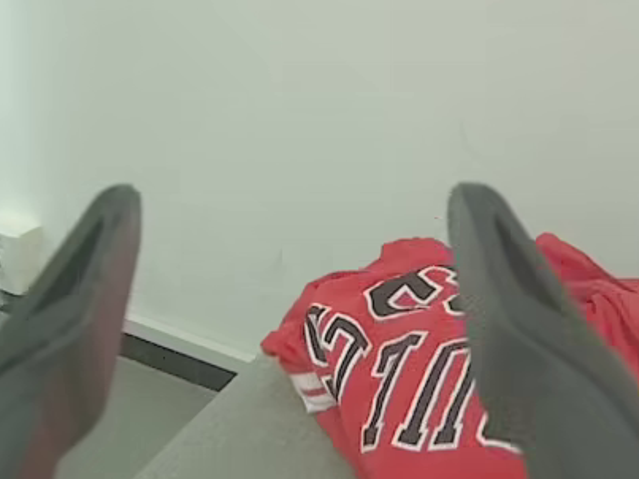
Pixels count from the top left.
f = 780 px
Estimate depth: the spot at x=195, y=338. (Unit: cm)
93.4 centimeters
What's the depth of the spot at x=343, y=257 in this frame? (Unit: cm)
80.1 centimeters
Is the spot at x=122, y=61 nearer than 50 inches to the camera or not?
Yep
